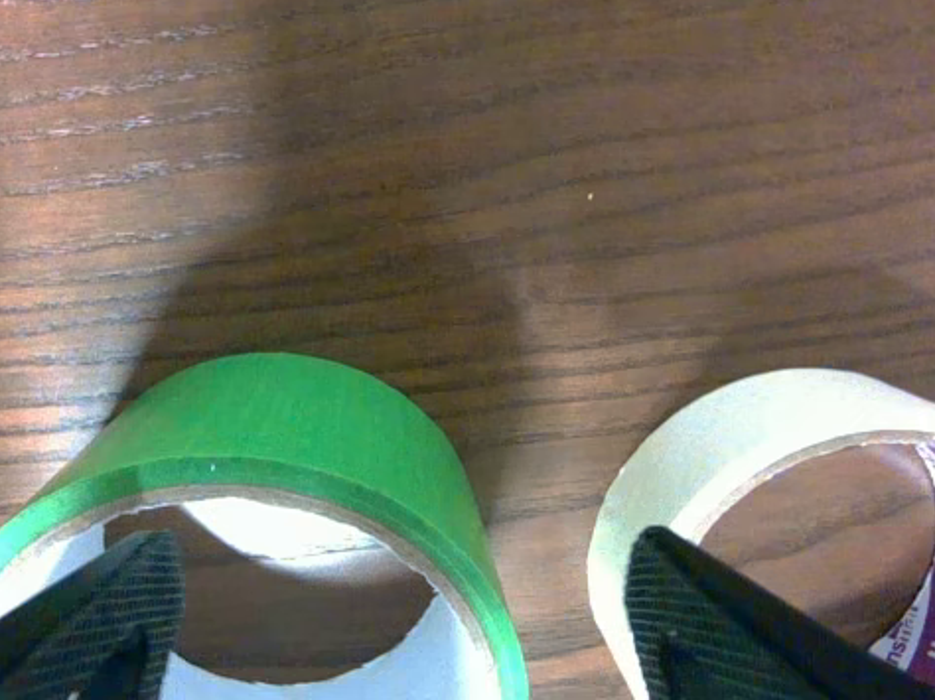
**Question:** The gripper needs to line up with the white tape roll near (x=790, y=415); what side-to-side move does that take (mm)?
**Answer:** Right by 76 mm.

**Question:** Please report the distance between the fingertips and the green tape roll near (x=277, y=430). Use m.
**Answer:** Roughly 0.028 m.

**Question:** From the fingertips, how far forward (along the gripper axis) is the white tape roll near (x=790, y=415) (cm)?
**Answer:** Roughly 3.6 cm.

